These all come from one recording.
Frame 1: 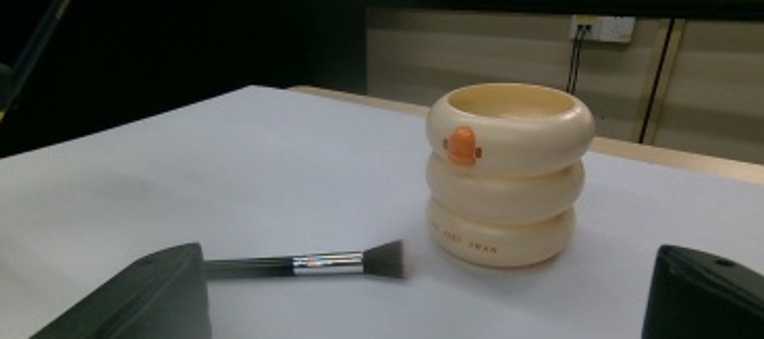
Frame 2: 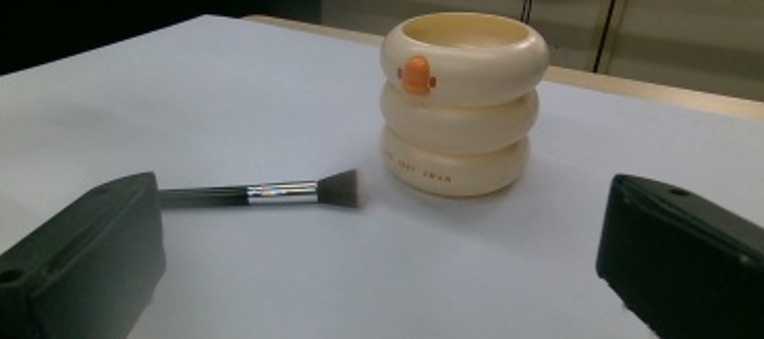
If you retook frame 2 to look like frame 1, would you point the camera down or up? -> up
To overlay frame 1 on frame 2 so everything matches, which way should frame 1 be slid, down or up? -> up
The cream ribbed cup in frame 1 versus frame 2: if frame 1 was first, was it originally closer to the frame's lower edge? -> yes
